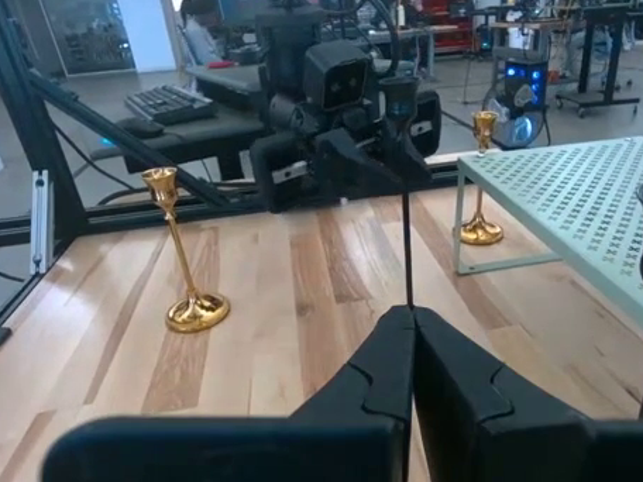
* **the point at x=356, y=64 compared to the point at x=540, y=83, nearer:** the point at x=356, y=64
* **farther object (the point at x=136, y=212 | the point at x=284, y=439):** the point at x=136, y=212
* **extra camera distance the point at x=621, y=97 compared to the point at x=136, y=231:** 334 cm
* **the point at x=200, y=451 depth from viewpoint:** 4 cm
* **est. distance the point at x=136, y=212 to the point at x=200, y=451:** 78 cm
